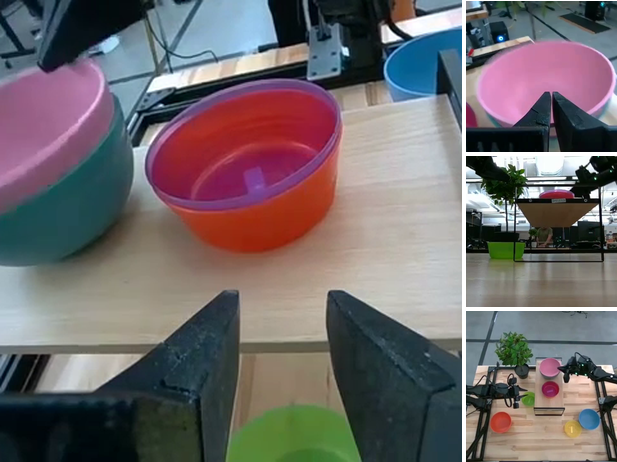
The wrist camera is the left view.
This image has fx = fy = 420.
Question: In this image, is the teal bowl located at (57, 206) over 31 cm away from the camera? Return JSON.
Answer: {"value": false}

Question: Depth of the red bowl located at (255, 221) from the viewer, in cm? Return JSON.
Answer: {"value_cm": 21.3}

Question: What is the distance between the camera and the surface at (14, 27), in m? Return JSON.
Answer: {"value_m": 4.534}

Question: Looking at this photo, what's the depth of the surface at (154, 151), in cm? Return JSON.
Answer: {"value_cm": 26.1}

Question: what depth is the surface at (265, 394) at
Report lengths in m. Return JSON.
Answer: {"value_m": 0.336}

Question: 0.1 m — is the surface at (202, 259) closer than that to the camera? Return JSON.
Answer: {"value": false}

